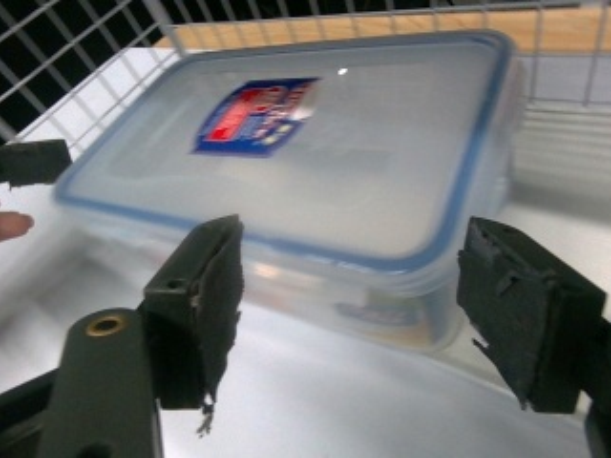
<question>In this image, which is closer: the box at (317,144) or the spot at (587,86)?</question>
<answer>the box at (317,144)</answer>
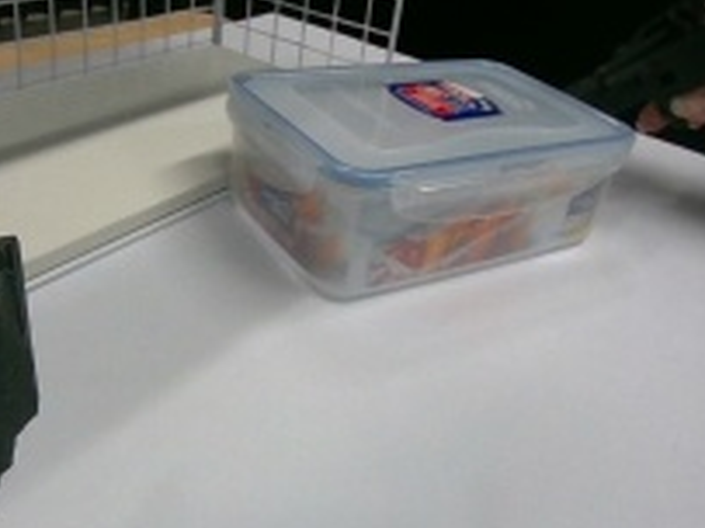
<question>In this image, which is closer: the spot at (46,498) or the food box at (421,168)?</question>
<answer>the spot at (46,498)</answer>
